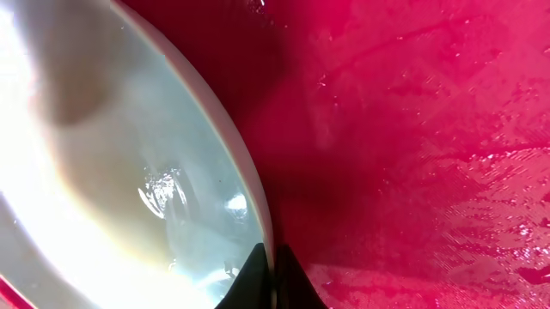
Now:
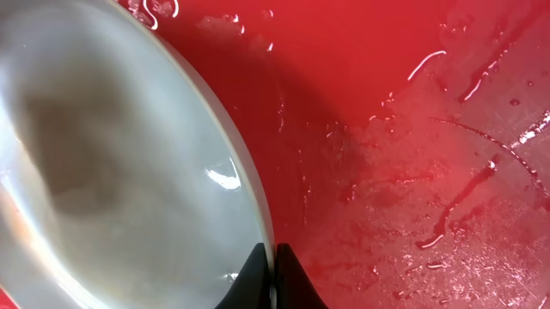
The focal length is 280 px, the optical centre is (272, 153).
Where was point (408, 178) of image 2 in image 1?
[498, 148]
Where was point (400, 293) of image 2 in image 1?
out of view
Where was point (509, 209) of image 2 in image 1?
out of view
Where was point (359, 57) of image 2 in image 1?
out of view
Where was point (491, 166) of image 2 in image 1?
out of view
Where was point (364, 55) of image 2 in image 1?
out of view
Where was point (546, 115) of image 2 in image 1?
out of view
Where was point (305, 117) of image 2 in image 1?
[286, 53]
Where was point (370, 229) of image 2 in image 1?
[423, 240]
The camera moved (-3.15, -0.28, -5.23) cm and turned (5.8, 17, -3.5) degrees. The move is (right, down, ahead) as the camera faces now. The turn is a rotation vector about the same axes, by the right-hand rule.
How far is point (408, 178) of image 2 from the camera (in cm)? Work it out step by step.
In image 1: (498, 148)
Lens distortion: small
With the camera's turn undone = (498, 148) rotated by (-5.8, -17, 3.5) degrees = (384, 184)
Parallax in x = 384 − 408 = -24 px
Pixels from centre = 384 − 272 = 112 px
Depth = (focal length × move right − pixels from centre × move ahead) ÷ parallax = (280 × (-3.15) − 112 × (-5.23)) ÷ (-24) = (-882 − (-585.76)) ÷ (-24) = -296.24 ÷ (-24) = 12.3 cm
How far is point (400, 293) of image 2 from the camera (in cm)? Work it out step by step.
In image 1: out of view, so can't triangulate
Depth ≈ 14.4 cm
